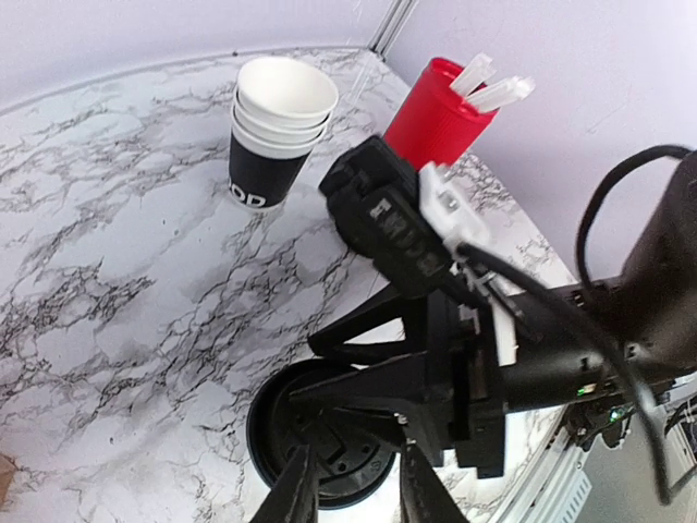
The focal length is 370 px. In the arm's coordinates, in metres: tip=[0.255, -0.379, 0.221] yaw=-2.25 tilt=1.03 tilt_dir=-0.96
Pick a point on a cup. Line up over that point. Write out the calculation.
Cup: at (433, 128)
Going straight down, the gripper lands at: (252, 462)
Offset right in the image ≈ 0.155 m
Offset up in the image ≈ 0.357 m
Image right, in the arm's axes = (cos(yaw), sin(yaw)) = (cos(-2.25), sin(-2.25)) = (-0.628, -0.778)
Image up, in the arm's axes = (-sin(yaw), cos(yaw)) = (0.778, -0.628)
Move = offset right · image right + offset up · image up = 0.155 · (-0.628, -0.778) + 0.357 · (0.778, -0.628) = (0.180, -0.345) m
Goal = tip + move = (0.255, -0.379) + (0.180, -0.345) = (0.435, -0.724) m
Distance to move = √(0.180² + (-0.345)²) = 0.389 m
Already lined up (within 0.02 m)? 0.389 ≥ 0.02, so no
